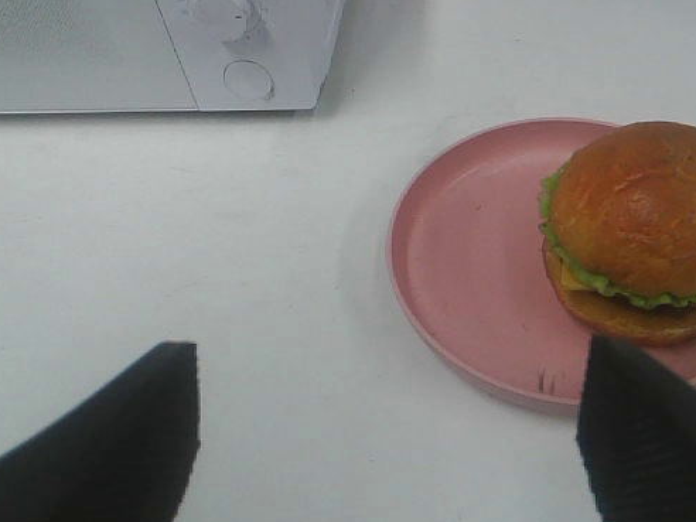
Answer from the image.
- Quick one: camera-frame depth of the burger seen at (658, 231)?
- Estimated at 327 millimeters.
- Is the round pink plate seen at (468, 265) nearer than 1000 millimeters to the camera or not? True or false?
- true
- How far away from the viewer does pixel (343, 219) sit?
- Approximately 482 millimeters.
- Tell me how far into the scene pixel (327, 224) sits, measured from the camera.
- Approximately 482 millimeters.
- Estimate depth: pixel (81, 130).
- Roughly 575 millimeters.
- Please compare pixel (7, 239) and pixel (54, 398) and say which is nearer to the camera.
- That would be pixel (54, 398).
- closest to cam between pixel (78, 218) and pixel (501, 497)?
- Pixel (501, 497) is nearer the lens.
